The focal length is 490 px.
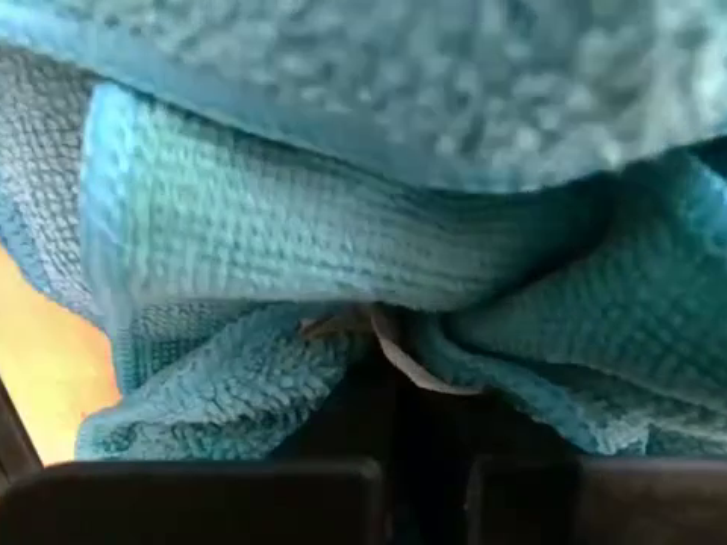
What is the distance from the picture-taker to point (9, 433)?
0.511ft

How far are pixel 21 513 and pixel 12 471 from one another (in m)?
0.164

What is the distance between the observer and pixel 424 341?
8.4cm

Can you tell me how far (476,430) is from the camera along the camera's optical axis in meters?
0.064

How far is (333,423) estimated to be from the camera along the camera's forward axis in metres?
0.066

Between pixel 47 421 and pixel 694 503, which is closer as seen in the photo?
pixel 694 503

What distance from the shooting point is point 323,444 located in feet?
0.198

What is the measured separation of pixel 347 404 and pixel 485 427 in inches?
0.77

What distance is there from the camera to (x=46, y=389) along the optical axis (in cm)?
15.2

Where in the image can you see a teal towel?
(438,196)

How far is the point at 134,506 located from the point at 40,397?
0.149 meters

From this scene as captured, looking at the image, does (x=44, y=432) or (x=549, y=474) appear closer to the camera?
(x=549, y=474)

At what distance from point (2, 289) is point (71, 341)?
0.081 feet

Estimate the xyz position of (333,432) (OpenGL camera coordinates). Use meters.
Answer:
(-0.004, -0.021, -0.063)

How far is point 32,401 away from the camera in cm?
15.4

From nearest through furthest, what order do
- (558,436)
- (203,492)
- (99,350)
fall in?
(203,492) → (558,436) → (99,350)

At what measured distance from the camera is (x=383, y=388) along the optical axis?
78 millimetres

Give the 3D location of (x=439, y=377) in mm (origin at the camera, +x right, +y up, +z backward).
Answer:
(13, -18, -82)
